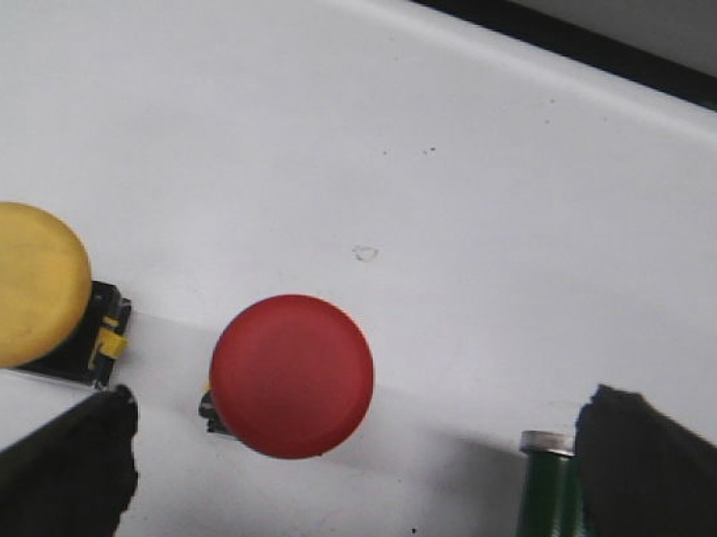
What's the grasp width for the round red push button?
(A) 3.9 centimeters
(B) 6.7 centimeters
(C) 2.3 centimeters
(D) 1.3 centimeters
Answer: (A)
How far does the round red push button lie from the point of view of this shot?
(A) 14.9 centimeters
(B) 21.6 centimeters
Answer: (A)
